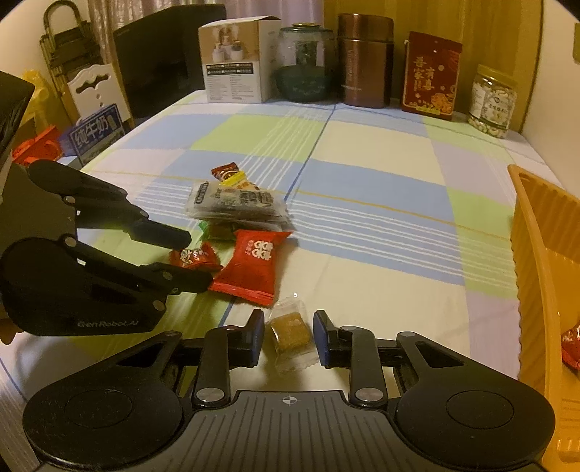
Input: What's the camera's distance to the spot at (206, 306)? Roughly is fine.
Output: Close to 19 cm.
Input: How far from the camera would you say the spot at (123, 445) is? Roughly is fine.
Output: I'd say 4 cm.
Input: What is the depth separation between the spot at (496, 354) and the spot at (245, 67), the farther of the two? Roughly is fine.
Output: Just about 30 cm.
Input: I'm trying to tell which is farther from the camera, the spot at (90, 255) or the spot at (429, 37).
Output: The spot at (429, 37) is further away.
